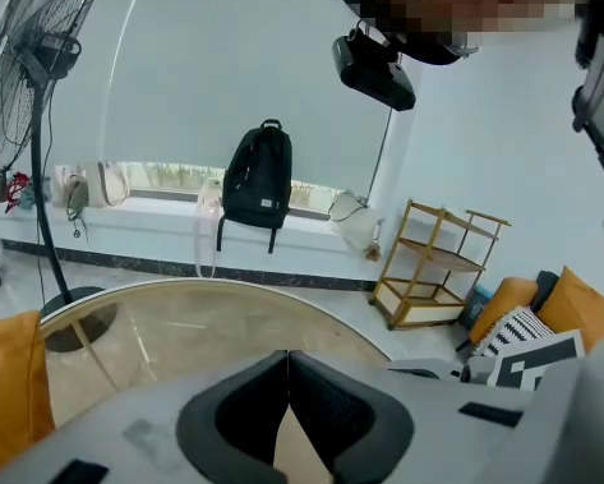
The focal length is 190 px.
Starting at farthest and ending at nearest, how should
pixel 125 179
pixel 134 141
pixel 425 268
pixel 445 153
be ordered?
pixel 425 268 → pixel 445 153 → pixel 125 179 → pixel 134 141

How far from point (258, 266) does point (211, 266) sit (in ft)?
0.835

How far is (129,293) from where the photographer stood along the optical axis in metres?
0.237

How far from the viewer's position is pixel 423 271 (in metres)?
1.237

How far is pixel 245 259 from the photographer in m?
0.976

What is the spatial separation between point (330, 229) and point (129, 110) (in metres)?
1.300

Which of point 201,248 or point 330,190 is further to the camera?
point 330,190

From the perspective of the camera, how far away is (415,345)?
0.870 m

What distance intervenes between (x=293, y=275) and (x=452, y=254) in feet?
3.464

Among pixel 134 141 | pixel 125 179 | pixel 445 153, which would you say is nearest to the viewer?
pixel 134 141

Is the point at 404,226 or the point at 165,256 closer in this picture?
the point at 165,256

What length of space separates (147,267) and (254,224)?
2.182 ft

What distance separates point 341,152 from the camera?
1.063 metres

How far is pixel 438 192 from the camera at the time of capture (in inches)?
42.99

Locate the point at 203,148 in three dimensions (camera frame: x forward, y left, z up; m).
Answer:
(0.879, 0.497, 0.494)

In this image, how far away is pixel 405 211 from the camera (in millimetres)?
990

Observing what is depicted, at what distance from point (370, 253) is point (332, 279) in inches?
10.72

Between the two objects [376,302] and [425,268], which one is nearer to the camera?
[376,302]

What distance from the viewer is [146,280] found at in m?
0.823

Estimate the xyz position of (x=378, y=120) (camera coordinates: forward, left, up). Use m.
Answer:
(1.034, -0.463, 0.724)

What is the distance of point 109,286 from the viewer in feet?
2.252

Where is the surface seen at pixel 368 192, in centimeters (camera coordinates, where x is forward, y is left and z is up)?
(119.9, -42.3, 31.9)

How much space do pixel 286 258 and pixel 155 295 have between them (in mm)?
784
